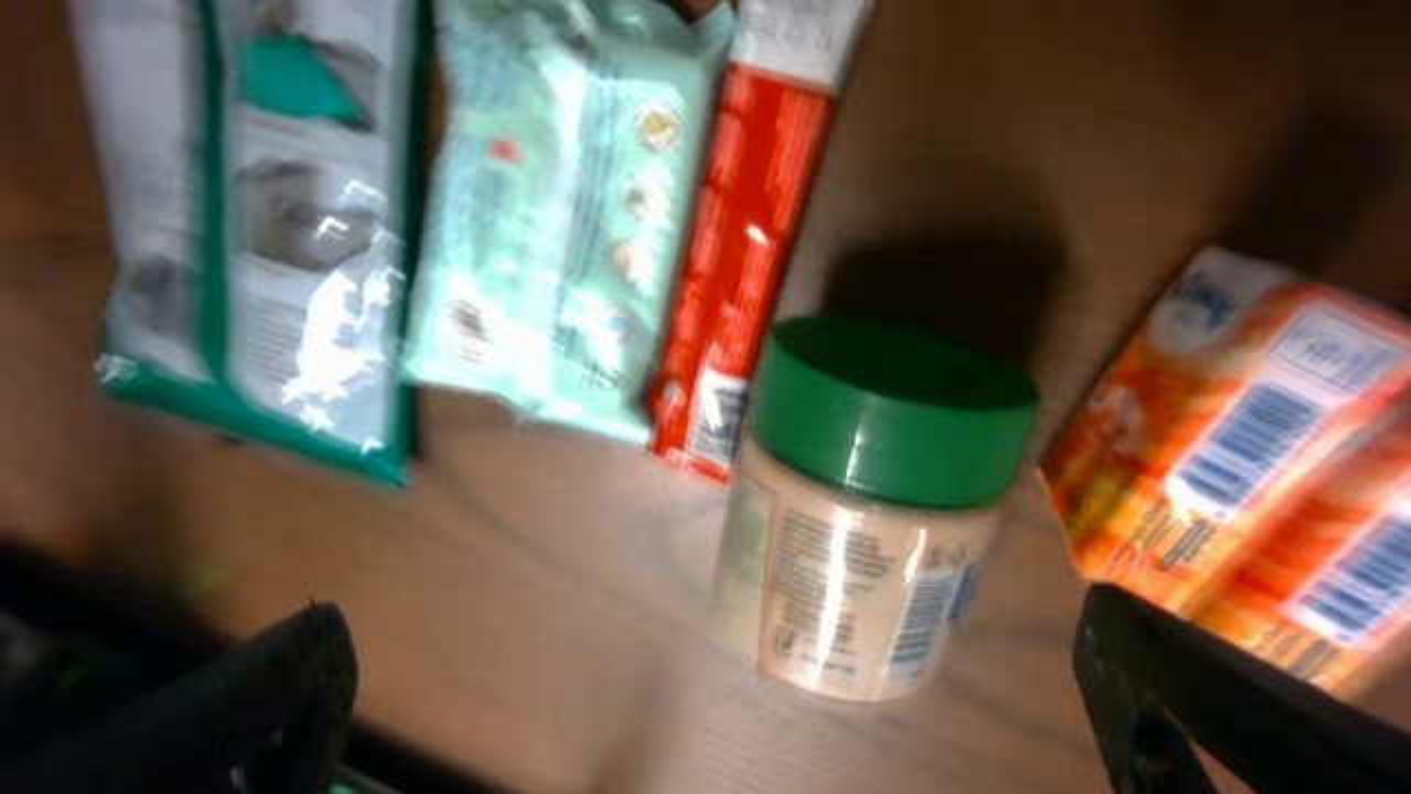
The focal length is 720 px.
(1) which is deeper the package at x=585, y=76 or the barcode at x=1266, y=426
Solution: I'd go with the package.
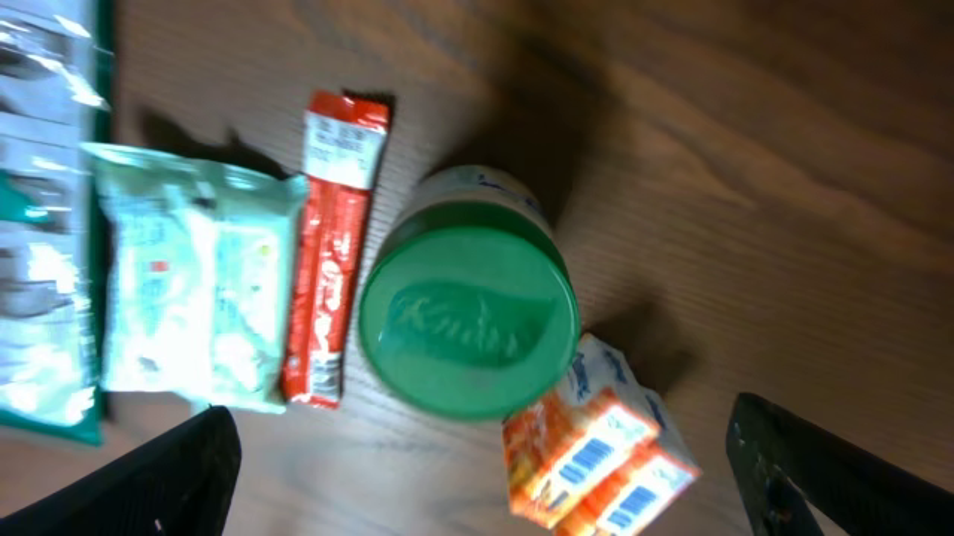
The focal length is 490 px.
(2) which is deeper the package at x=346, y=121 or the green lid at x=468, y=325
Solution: I'd go with the package.
